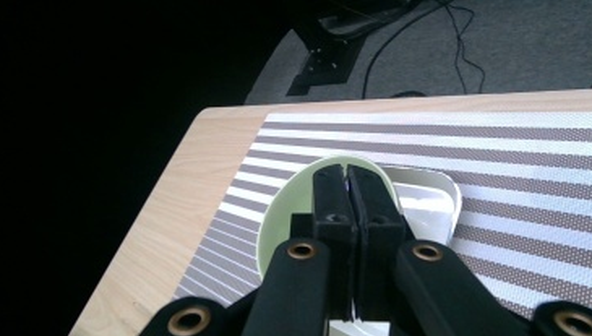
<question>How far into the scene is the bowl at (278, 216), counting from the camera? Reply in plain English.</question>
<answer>From the lens, the bowl at (278, 216) is about 297 mm away.</answer>
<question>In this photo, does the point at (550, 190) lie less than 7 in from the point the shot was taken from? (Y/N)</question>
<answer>N</answer>
